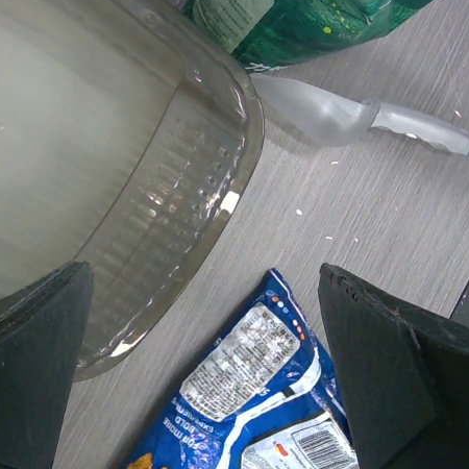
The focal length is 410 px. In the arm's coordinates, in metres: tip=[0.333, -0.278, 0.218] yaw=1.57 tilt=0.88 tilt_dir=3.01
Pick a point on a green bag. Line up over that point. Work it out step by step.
Green bag: pixel (276, 18)
Where the gripper would land: (177, 246)
Offset right in the picture ≈ 0.065 m
Offset up in the picture ≈ 0.152 m
Picture right, in the arm's axes = (cos(yaw), sin(yaw)) = (cos(1.57), sin(1.57)) = (0.001, 1.000)
Picture up, in the arm's axes = (-sin(yaw), cos(yaw)) = (-1.000, 0.001)
Move = offset right * picture right + offset up * picture up = 0.065 * (0.001, 1.000) + 0.152 * (-1.000, 0.001) = (-0.152, 0.065) m
Goal = tip + move = (0.333, -0.278) + (-0.152, 0.065) = (0.181, -0.213) m
Distance to move = sqrt((-0.152)^2 + 0.065^2) = 0.165 m
Already lined up (within 0.02 m)? 0.165 >= 0.02, so no
